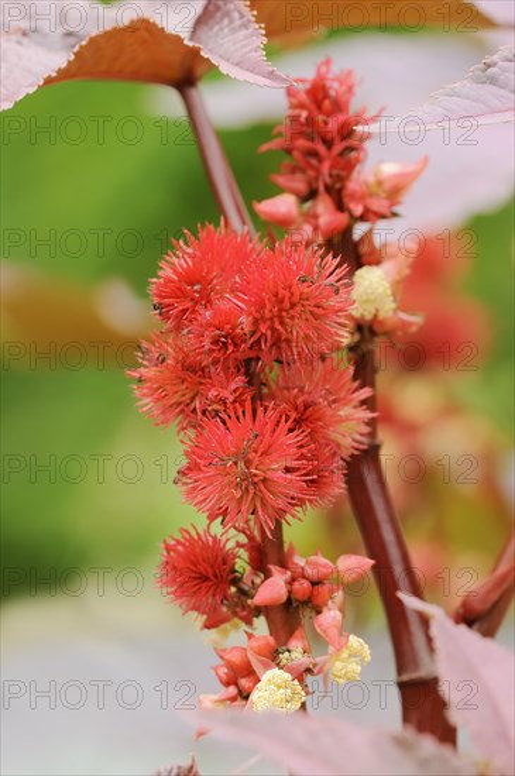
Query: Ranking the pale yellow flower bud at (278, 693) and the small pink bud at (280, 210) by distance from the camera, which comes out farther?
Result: the small pink bud
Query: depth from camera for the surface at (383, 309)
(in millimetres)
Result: around 439 mm
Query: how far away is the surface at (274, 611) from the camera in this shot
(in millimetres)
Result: around 390 mm
